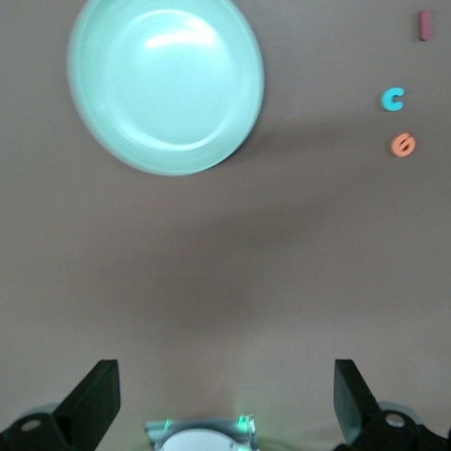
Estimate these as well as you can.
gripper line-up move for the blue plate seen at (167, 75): Left: 0.08 meters, up: 0.21 meters.
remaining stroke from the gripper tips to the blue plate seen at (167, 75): 0.24 meters.
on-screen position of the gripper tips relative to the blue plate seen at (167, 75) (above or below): Below.
